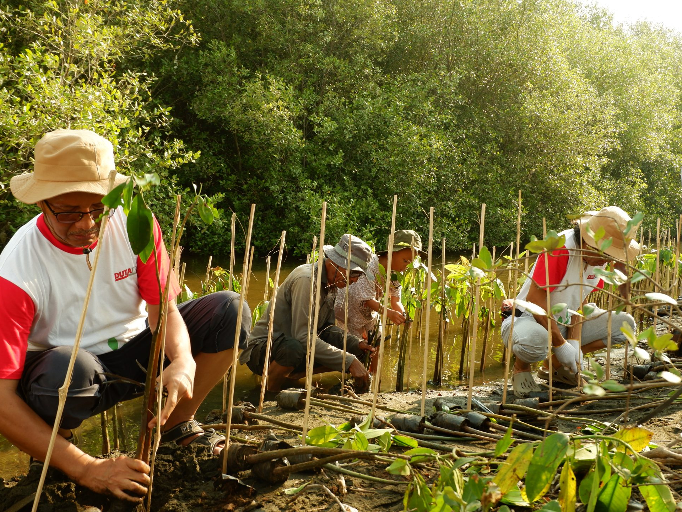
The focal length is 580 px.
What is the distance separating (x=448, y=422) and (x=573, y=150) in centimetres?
1301

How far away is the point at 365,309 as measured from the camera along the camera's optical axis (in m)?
3.86

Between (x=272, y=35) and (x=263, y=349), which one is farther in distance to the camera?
(x=272, y=35)

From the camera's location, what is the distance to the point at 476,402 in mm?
2627

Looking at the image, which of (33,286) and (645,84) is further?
(645,84)

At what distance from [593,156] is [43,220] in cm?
1448

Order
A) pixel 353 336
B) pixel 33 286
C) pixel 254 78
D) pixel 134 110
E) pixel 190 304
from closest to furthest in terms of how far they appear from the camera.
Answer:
pixel 33 286
pixel 190 304
pixel 353 336
pixel 134 110
pixel 254 78

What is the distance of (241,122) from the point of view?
10.7 meters

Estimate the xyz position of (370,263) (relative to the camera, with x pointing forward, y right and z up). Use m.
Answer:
(3.66, 0.19, -0.05)

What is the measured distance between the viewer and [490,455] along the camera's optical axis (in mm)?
1674

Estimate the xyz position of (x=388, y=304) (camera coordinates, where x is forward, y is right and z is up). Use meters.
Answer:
(3.41, 0.28, -0.29)

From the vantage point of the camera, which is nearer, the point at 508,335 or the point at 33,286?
the point at 33,286

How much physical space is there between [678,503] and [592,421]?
49.2 inches

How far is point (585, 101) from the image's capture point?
46.4 feet

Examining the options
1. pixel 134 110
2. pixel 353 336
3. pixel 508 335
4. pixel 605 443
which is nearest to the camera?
pixel 605 443

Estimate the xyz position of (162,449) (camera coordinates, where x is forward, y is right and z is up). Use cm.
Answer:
(211, -63, -69)

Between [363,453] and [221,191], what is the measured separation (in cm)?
1043

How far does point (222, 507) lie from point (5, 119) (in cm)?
606

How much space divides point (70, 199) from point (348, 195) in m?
9.85

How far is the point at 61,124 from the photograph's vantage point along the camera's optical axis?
23.1ft

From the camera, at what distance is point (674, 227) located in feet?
67.9

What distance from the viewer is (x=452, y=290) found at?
383cm

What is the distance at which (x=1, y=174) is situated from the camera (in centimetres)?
702
